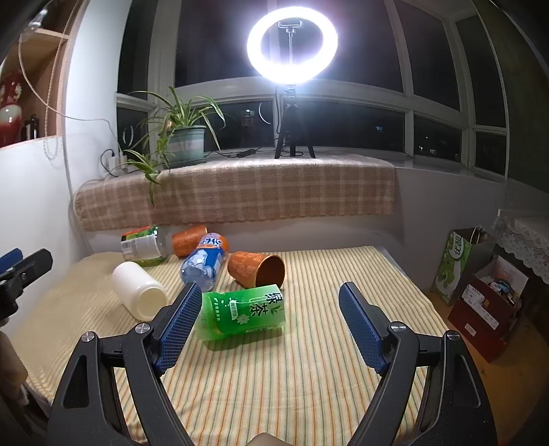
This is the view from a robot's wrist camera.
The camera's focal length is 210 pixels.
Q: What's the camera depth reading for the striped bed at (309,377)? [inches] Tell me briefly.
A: Close to 7.6 in.
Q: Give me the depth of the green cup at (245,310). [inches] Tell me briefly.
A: 9.5 in from the camera.
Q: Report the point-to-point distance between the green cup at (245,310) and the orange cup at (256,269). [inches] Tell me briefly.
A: 3.0 in
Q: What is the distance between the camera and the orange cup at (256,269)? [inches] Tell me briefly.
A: The camera is 12.1 in from the orange cup at (256,269).
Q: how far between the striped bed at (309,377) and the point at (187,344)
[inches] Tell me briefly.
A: My estimate is 6.4 in.
